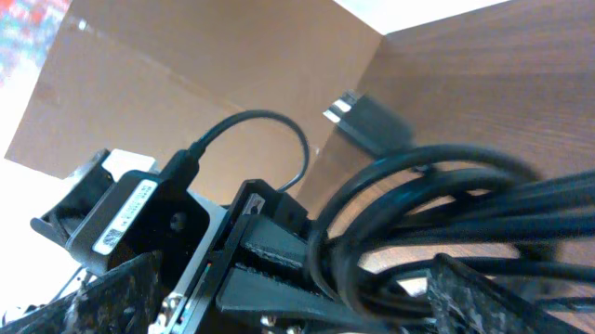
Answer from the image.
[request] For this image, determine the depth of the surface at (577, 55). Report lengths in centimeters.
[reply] 39.1
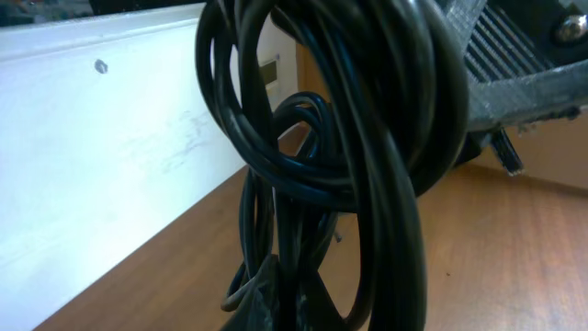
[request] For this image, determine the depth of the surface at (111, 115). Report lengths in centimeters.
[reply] 47.2
